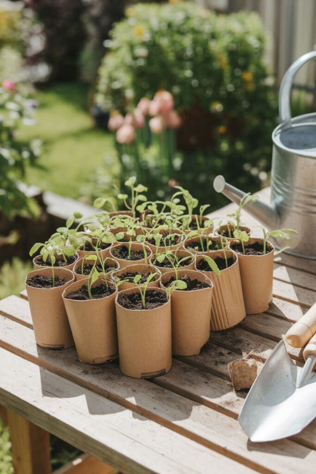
Determine whether the watering can spout is positioned farther from the camera than the cardboard scrap on table. Return a boolean.

true

How much distance separates the camera from the cardboard seedling pot located at <144, 339>? Give it in inches. Digits only.

38.2

Looking at this photo, what's the depth of the surface at <206, 291>? Give it in inches. Digits only.

39.0

The surface at <137, 327> — depth? Give it in inches. Digits only.

37.9

What depth would a depth sensor at the camera report for the surface at <244, 387>? Give it in inches. Digits only.

38.2

Find the depth of the surface at <199, 276>. Give it in inches. Digits only.

40.2

Say how far the watering can spout located at <251, 206> is from the cardboard seedling pot located at <144, 339>. Give it in inches. Digits only.

12.4

